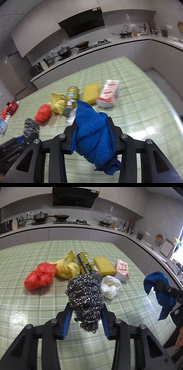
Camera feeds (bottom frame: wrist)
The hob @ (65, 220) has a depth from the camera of 140.8 centimetres.
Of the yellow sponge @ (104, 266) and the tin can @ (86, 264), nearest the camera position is the tin can.
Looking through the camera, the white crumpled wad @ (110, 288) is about 23.0 centimetres away.
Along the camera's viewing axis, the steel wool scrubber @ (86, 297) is 9.5 centimetres out.
